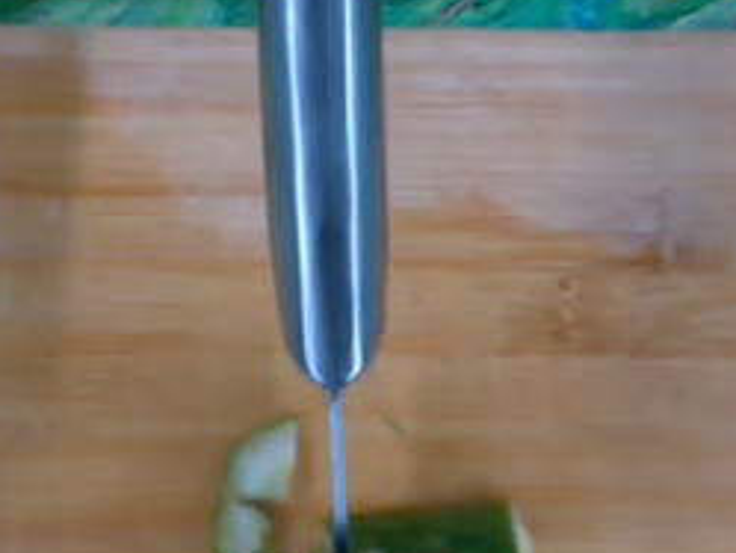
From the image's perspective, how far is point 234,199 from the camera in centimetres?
32.1

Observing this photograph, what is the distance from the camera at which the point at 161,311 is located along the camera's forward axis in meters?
0.321

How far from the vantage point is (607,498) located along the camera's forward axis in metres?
0.322

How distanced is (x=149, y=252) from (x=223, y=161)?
0.028m

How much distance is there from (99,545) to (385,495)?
69 mm

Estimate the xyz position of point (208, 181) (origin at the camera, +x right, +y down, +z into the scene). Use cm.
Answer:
(-3.9, -2.3, 32.1)

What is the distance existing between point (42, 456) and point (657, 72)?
175 mm

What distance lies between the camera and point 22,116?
320 mm

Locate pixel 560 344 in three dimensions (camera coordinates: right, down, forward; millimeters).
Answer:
(46, 16, 322)

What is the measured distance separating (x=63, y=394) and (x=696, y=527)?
0.507ft

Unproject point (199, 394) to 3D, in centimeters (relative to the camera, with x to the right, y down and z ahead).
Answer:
(-4.0, 2.8, 32.1)

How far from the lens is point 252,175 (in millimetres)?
321

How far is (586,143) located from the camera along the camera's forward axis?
12.69 inches

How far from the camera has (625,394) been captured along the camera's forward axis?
32.2 centimetres

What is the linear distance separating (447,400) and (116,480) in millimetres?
81

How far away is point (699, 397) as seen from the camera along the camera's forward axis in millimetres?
323

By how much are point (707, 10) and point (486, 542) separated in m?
0.145

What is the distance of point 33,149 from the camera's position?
32.1 centimetres
